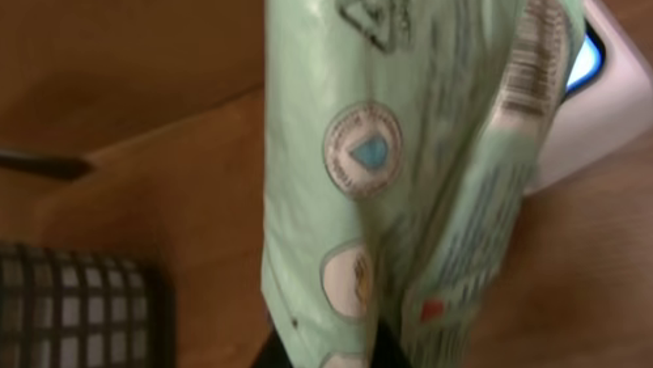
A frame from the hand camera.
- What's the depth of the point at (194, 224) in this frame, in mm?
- 473mm
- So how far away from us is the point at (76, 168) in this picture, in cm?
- 77.2cm
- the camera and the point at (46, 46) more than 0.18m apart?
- yes
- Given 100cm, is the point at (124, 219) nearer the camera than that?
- yes
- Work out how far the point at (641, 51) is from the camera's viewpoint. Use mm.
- 260mm
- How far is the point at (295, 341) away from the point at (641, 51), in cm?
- 29.7cm
